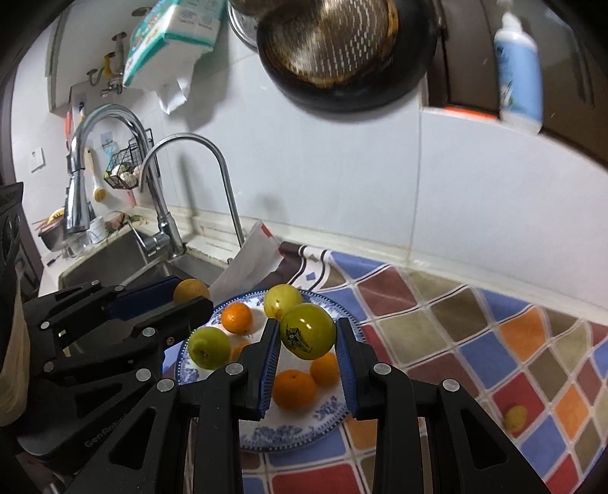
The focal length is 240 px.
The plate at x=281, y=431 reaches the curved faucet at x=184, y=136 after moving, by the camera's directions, 0.126 meters left, 0.303 meters up and 0.060 meters forward.
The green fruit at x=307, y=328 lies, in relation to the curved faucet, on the right side of it in the image.
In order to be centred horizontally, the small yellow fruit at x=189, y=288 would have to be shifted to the right.
